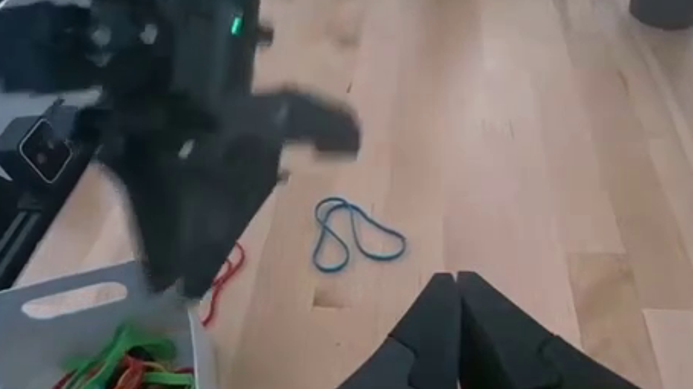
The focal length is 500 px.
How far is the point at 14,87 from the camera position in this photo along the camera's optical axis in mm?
208

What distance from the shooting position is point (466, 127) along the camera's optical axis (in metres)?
0.474

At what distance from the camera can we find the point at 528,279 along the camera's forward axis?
1.175 ft

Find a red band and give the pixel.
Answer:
(225, 276)

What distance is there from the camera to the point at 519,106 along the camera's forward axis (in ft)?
1.606

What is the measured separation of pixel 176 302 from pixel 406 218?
18.4cm

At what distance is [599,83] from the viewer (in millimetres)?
505

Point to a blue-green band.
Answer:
[359, 232]

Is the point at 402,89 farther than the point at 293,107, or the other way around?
the point at 402,89

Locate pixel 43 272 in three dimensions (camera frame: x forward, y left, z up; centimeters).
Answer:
(40.2, 23.2, -6.1)

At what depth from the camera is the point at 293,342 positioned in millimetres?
342

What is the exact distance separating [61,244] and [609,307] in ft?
1.400

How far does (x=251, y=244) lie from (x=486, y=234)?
0.616 feet

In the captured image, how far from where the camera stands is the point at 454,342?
72 mm

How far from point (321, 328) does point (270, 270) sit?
0.065 metres

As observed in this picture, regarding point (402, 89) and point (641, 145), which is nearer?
point (641, 145)

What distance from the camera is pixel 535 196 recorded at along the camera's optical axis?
0.411m

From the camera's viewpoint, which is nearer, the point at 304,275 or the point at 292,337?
the point at 292,337

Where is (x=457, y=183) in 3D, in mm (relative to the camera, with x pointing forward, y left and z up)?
(427, -97, 9)
